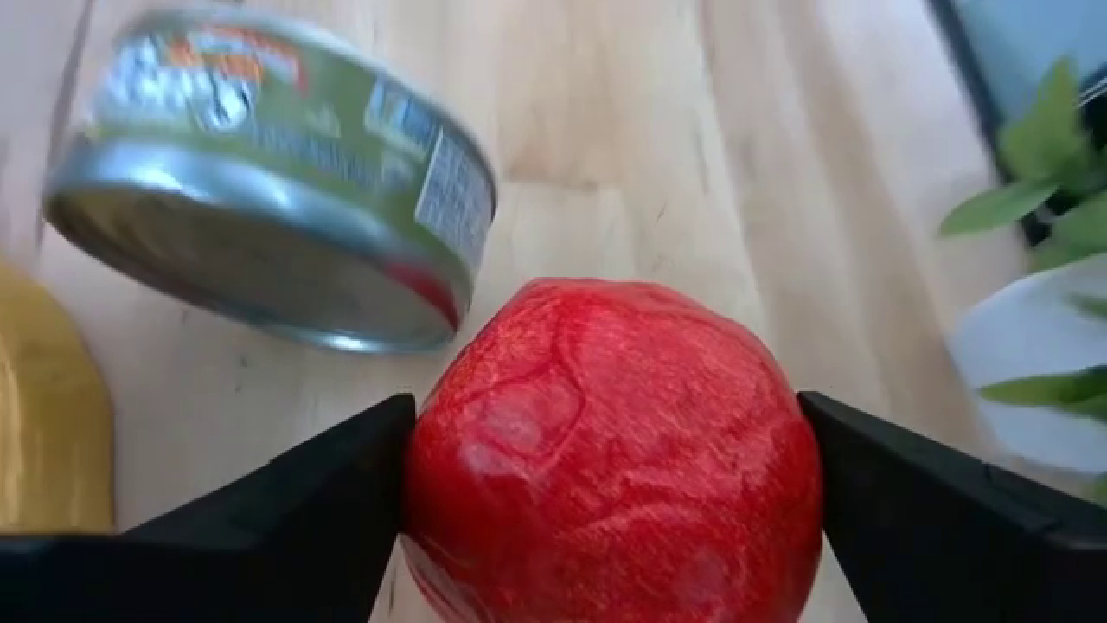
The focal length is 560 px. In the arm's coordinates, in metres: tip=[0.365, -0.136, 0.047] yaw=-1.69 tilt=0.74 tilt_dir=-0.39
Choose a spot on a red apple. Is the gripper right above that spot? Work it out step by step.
Red apple: pixel (616, 459)
Spot straight below the gripper: (610, 414)
Error right in the picture ≈ -0.010 m
Error up in the picture ≈ -0.012 m
Picture right, in the arm's axes = (cos(yaw), sin(yaw)) = (cos(-1.69), sin(-1.69)) = (-0.119, -0.993)
Picture up, in the arm's axes = (-sin(yaw), cos(yaw)) = (0.993, -0.119)
Move = error right × picture right + error up × picture up = -0.010 × (-0.119, -0.993) + (-0.012) × (0.993, -0.119) = (-0.011, 0.011) m
New position = tip + move = (0.365, -0.136) + (-0.011, 0.011) = (0.354, -0.125) m
Length of the move = √((-0.011)² + 0.011²) = 0.016 m
Lined up (within 0.02 m)? 0.016 < 0.02, so yes
